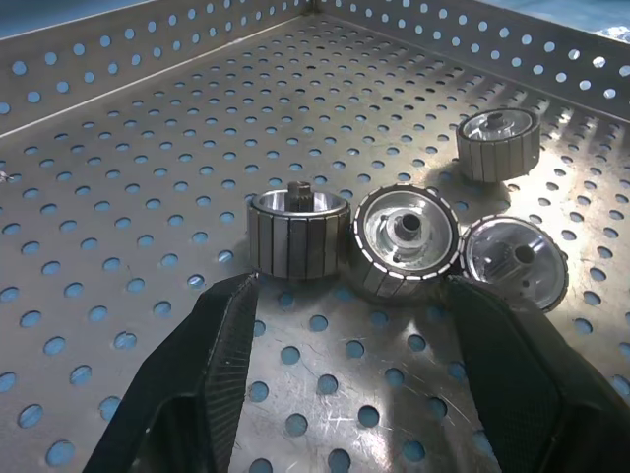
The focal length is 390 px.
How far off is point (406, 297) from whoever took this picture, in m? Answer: about 0.136 meters
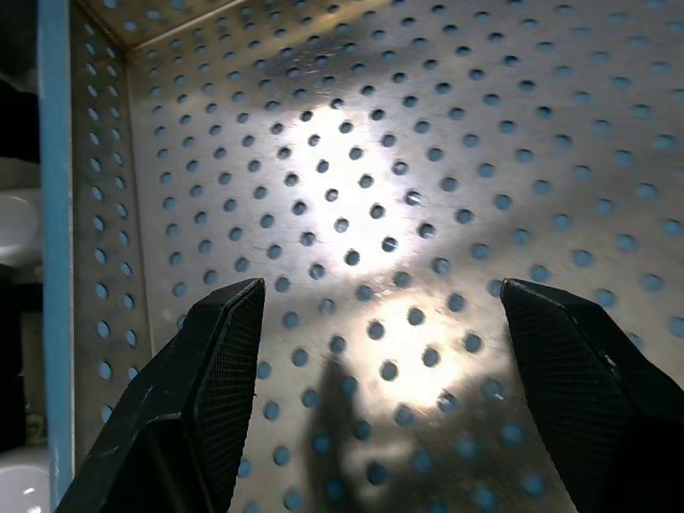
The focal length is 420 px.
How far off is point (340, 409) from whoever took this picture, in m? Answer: about 0.139 meters
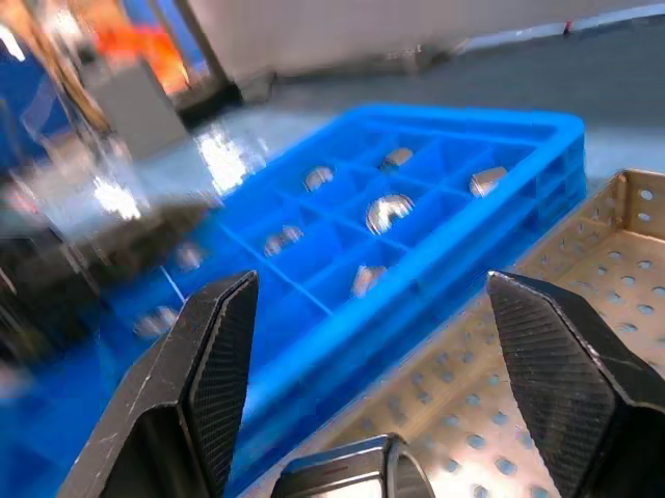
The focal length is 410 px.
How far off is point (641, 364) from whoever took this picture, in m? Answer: about 0.063 meters
